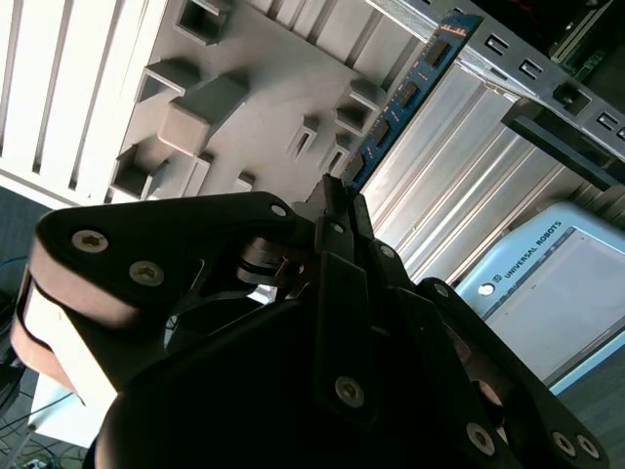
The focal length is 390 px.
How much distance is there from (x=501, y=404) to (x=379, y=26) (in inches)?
12.68

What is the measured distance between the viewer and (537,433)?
0.085 metres

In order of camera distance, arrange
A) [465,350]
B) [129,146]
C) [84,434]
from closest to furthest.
1. [465,350]
2. [129,146]
3. [84,434]

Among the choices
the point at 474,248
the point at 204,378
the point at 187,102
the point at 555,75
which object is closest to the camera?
the point at 204,378

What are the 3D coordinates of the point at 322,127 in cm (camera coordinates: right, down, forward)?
(1.1, -10.1, 37.5)

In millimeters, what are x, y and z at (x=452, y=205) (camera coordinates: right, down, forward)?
(153, -28, 419)

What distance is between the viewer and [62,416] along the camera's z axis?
5.789 ft

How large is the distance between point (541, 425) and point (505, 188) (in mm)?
366

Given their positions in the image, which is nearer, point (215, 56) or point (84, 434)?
point (215, 56)

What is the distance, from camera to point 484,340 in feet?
0.356

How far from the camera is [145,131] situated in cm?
38.4

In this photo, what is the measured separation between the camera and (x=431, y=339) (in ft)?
0.290

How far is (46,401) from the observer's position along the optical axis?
171.7cm

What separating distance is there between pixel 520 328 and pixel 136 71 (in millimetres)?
513

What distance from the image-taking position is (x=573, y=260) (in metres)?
0.418

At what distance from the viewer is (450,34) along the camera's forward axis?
0.477ft

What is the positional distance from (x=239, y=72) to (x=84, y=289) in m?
0.324

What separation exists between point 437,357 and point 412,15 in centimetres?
21.1

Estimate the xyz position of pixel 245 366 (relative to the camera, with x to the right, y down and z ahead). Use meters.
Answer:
(-0.012, 0.024, 0.069)

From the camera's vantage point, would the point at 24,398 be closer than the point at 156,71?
No

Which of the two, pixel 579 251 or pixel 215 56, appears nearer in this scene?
pixel 215 56

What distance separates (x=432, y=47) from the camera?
0.503ft
